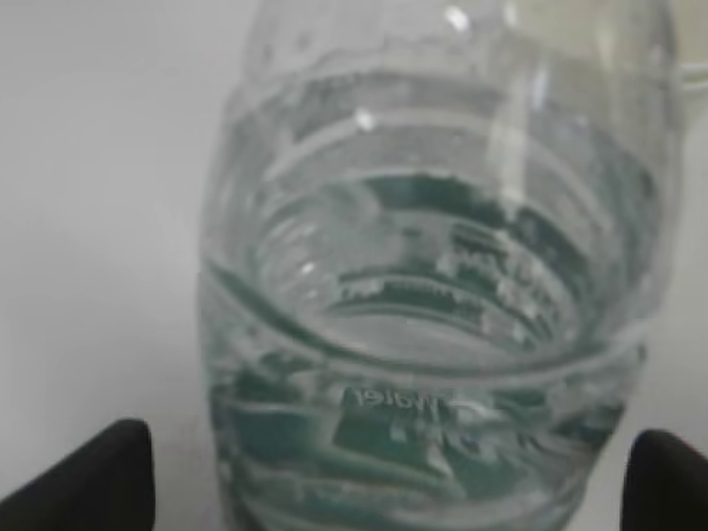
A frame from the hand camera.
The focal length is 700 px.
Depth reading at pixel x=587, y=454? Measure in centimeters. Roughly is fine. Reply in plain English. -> Close to 18 centimetres.
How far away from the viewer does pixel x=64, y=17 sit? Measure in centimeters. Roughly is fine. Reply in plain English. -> The camera is 37 centimetres from pixel x=64, y=17.
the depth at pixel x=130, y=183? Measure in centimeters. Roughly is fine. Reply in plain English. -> I'd estimate 27 centimetres.
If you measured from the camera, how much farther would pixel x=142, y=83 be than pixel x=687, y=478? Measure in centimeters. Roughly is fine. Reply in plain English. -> Looks like 23 centimetres.
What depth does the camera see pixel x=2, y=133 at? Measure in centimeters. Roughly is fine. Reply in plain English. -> It's 29 centimetres away.
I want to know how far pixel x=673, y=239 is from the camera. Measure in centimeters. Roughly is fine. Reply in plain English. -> 25 centimetres from the camera.
